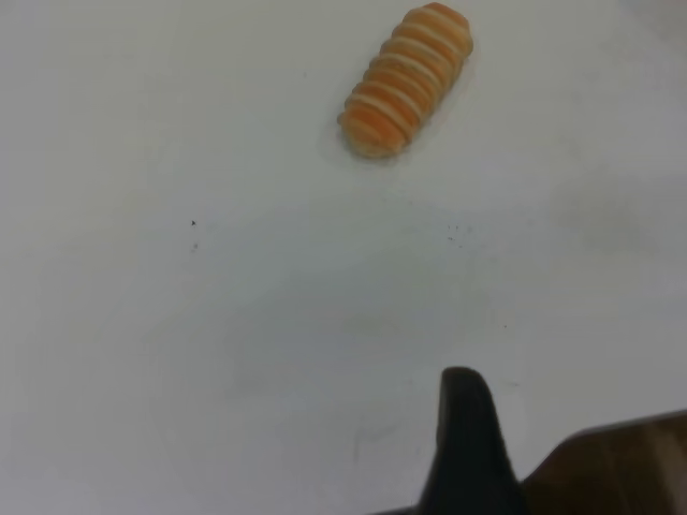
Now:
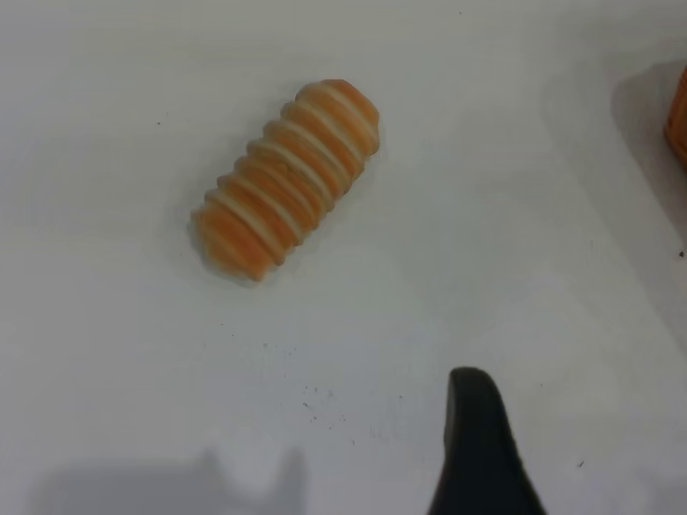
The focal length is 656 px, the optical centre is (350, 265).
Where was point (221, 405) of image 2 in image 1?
[386, 245]
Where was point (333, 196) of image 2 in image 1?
[441, 83]
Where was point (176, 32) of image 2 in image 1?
[311, 25]
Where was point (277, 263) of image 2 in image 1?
[406, 139]
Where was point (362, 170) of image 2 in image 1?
[462, 63]
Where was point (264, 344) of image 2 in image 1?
[410, 204]
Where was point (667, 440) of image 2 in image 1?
out of view
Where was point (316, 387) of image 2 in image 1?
[454, 225]
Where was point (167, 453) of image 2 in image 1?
[354, 278]
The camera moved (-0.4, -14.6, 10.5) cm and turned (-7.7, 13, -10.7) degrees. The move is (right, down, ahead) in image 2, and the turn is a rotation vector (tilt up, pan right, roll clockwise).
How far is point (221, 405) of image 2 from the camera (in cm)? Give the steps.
In image 1: (386, 245)
Lens distortion: small
Without the rotation = (386, 245) rotated by (7.7, -13, 10.7) degrees = (248, 148)
Parallax in y = 148 - 405 = -257 px
Pixels from centre = 148 - 265 = -117 px
Depth = (focal length * move down - pixels from centre * move ahead) / parallax = (656 * (-14.6) - (-117) * 10.5) / (-257) = (-9577.6 - (-1228.5)) / (-257) = -8349.1 / (-257) = 32.5 cm
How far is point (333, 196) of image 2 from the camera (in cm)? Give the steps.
In image 1: (441, 83)
Lens distortion: small
Without the rotation = (441, 83) rotated by (7.7, -13, 10.7) degrees = (335, -6)
Parallax in y = -6 - 196 = -202 px
Pixels from centre = -6 - 265 = -271 px
Depth = (focal length * move down - pixels from centre * move ahead) / parallax = (656 * (-14.6) - (-271) * 10.5) / (-202) = (-9577.6 - (-2845.5)) / (-202) = -6732.1 / (-202) = 33.3 cm
